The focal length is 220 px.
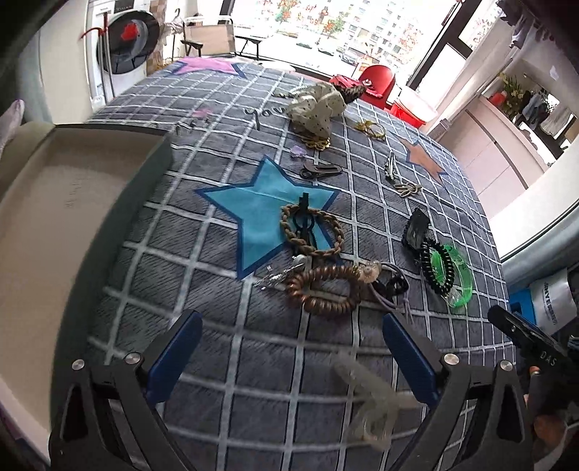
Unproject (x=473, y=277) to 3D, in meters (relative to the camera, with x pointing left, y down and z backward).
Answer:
(-0.261, 0.042, -0.242)

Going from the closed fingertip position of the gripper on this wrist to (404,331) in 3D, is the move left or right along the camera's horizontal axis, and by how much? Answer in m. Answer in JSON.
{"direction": "right", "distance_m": 0.051}

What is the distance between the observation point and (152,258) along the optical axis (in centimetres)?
14.0

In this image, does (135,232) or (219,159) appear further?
(219,159)

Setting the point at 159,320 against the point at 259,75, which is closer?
the point at 159,320

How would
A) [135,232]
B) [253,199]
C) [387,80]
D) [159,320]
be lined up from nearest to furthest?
1. [159,320]
2. [135,232]
3. [253,199]
4. [387,80]

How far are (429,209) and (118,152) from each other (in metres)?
0.387

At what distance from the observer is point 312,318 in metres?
0.155

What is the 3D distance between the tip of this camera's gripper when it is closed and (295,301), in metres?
0.025

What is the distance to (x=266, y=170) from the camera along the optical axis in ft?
0.693

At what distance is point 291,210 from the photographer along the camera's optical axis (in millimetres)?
191

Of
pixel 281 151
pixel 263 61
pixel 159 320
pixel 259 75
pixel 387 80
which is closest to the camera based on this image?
pixel 159 320

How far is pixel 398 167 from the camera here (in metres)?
0.300

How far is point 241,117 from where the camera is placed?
0.813 feet

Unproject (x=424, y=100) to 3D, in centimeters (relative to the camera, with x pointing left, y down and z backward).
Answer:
(-109.6, -122.2, -130.9)

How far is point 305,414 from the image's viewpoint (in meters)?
0.120

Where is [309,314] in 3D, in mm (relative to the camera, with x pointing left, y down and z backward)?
(-13, 47, -155)

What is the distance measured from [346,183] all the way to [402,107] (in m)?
1.695

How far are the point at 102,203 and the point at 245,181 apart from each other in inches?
5.36

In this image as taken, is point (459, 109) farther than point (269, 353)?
Yes

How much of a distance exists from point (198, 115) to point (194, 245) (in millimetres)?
188

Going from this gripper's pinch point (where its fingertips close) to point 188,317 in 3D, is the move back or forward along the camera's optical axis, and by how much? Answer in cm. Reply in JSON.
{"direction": "back", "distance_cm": 3.5}

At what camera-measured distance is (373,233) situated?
212 millimetres

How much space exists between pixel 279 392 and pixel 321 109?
291 millimetres

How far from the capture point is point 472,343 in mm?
189

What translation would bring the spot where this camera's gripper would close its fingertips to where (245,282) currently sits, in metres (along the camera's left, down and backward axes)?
(0.032, -0.011, -0.024)

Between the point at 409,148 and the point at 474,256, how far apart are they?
230mm
